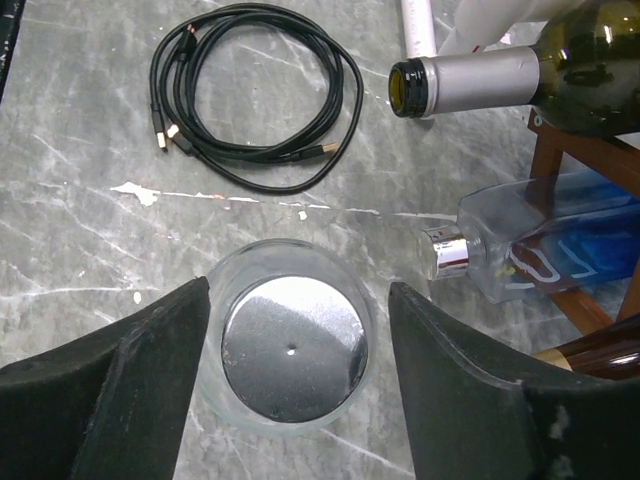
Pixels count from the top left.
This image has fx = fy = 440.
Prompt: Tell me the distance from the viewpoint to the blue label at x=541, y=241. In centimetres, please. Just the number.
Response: 26.3

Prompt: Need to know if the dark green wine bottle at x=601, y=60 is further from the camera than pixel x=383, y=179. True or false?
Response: false

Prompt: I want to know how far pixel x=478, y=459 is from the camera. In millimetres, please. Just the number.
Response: 71

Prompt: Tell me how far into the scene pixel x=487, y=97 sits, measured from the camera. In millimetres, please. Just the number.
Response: 215

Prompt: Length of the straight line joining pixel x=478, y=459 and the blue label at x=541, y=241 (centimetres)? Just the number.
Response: 22.3

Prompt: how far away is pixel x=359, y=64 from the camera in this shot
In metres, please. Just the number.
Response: 0.388

